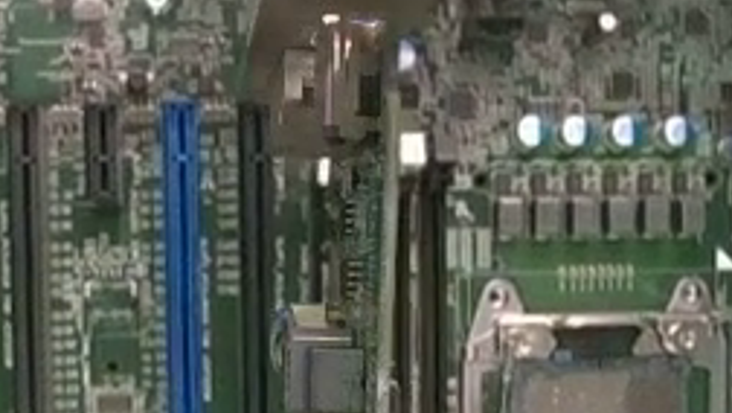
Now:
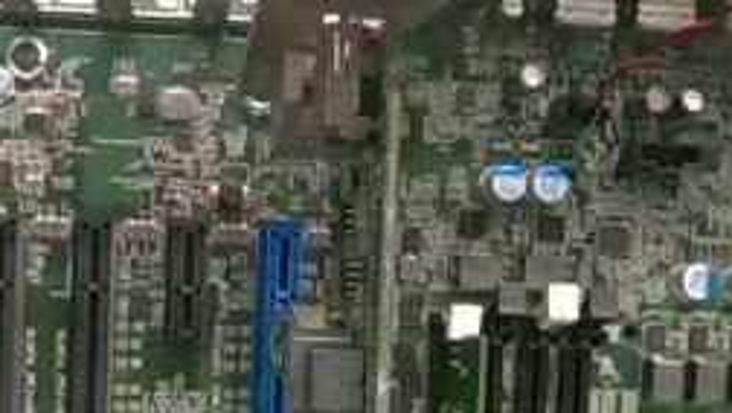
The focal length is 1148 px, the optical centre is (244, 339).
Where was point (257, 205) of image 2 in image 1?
[160, 89]
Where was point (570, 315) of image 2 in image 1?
[419, 159]
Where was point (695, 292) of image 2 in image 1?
[529, 139]
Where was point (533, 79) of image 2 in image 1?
out of view
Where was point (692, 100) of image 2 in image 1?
out of view
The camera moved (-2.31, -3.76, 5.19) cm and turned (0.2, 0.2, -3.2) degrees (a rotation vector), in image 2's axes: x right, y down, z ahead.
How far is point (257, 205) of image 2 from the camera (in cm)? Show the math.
Match in image 1: (160, 89)
Lens distortion: small
With the camera's turn undone = (160, 89) rotated by (-0.2, -0.2, 3.2) degrees = (170, 89)
Shift in y = 89 - 205 = -116 px
Pixels from centre = 89 - 339 = -250 px
Depth = (focal length × move down - pixels from centre × move ahead) / shift = (1148 × (-3.76) - (-250) × 5.19) / (-116) = (-4316.48 - (-1297.5)) / (-116) = -3018.98 / (-116) = 26.0 cm
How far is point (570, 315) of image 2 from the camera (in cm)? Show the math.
Match in image 1: (419, 159)
Lens distortion: small
With the camera's turn undone = (419, 159) rotated by (-0.2, -0.2, 3.2) degrees = (424, 173)
Shift in x = 424 - 570 = -146 px
Pixels from centre = 424 - 244 = 180 px
Depth = (focal length × move right - pixels from centre × move ahead) / shift = (1148 × (-2.31) - 180 × 5.19) / (-146) = (-2651.88 - 934.2) / (-146) = -3586.08 / (-146) = 24.6 cm
